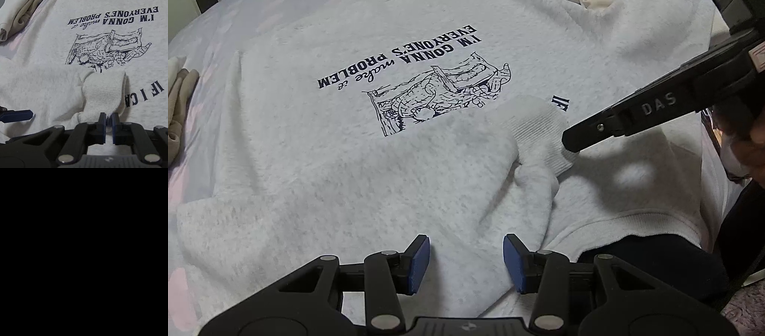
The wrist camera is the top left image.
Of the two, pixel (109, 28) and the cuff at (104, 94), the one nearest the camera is the cuff at (104, 94).
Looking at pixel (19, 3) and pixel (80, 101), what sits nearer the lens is pixel (80, 101).
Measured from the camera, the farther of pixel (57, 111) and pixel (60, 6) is pixel (60, 6).
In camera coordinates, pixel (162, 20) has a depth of 22 cm.
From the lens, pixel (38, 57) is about 34 cm away.
